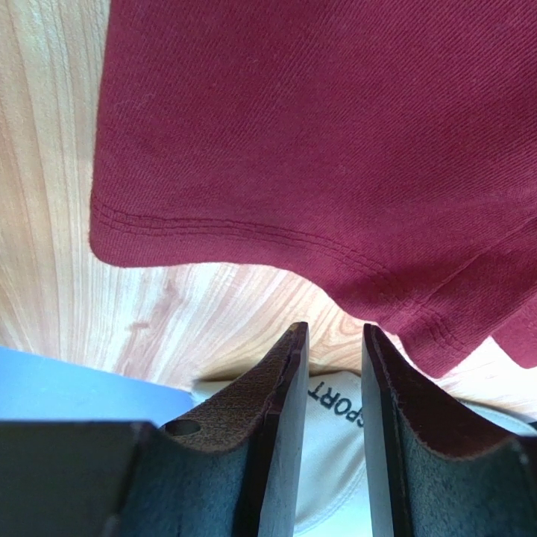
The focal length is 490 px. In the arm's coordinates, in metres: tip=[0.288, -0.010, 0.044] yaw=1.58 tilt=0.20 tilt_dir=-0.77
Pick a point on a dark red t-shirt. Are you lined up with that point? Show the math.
Dark red t-shirt: pixel (514, 166)
Spot straight below the gripper: (343, 289)
Gap right in the image ≈ 0.037 m
Gap up in the image ≈ 0.061 m
Image right, in the arm's axes = (cos(yaw), sin(yaw)) = (cos(1.58), sin(1.58)) = (-0.009, 1.000)
Image up, in the arm's axes = (-sin(yaw), cos(yaw)) = (-1.000, -0.009)
Move = gap right * image right + gap up * image up = 0.037 * (-0.009, 1.000) + 0.061 * (-1.000, -0.009) = (-0.061, 0.036) m
New position = tip + move = (0.288, -0.010) + (-0.061, 0.036) = (0.227, 0.026) m
Length of the move = sqrt((-0.061)^2 + 0.036^2) = 0.071 m
Lined up (within 0.02 m)? 0.071 >= 0.02, so no
